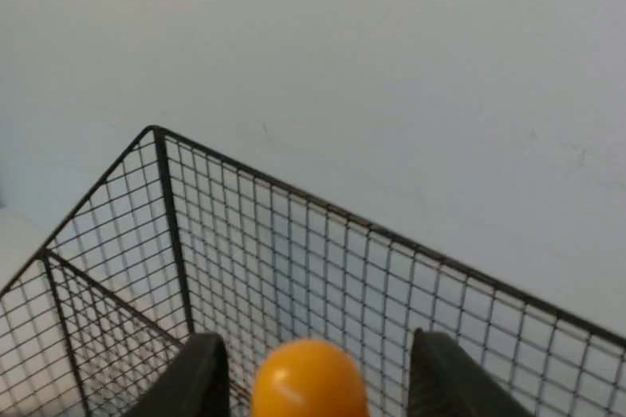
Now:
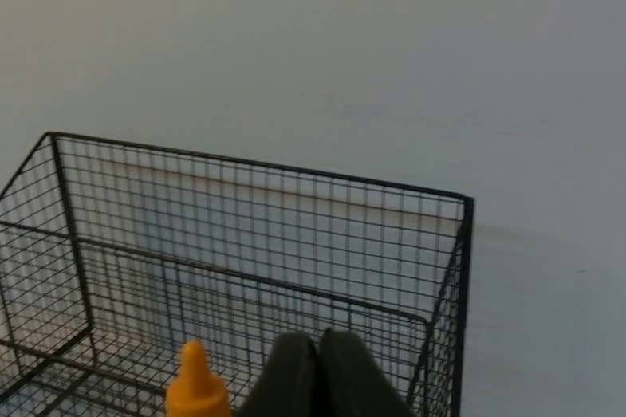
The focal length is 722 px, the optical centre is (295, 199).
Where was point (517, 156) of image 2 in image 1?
out of view
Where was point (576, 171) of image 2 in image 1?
out of view
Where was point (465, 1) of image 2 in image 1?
out of view
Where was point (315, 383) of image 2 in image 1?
on the gripper
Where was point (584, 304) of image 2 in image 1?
out of view
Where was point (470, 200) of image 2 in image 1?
out of view
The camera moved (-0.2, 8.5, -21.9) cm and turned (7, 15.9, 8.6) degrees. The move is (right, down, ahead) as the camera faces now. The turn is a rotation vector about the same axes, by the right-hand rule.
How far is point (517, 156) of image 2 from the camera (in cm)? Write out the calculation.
Match in image 1: out of view, so can't triangulate
Depth: about 50.5 cm
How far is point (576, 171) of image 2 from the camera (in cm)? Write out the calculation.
Match in image 1: out of view, so can't triangulate
Depth: about 49.1 cm
